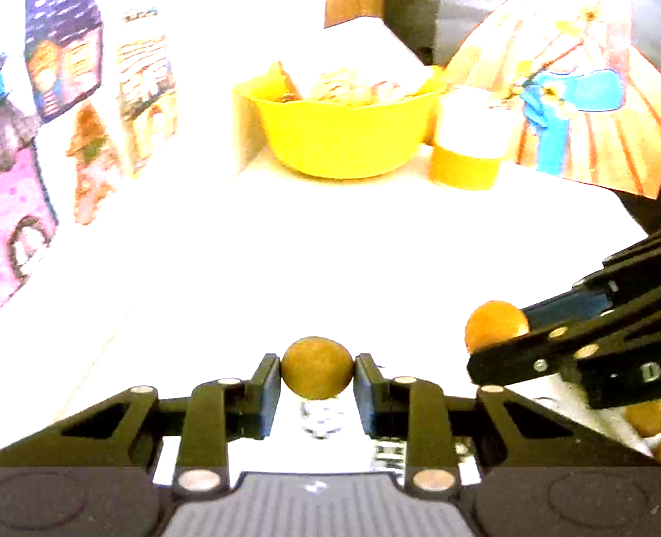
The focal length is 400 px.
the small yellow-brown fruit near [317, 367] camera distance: 15.1cm
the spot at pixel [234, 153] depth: 39.9cm
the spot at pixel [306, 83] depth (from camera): 33.2cm
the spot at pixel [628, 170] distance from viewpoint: 68.9cm
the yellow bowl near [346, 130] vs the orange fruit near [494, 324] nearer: the orange fruit
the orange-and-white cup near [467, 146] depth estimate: 37.7cm
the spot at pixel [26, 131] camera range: 11.9cm
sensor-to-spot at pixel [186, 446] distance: 7.1cm
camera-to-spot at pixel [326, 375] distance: 15.0cm
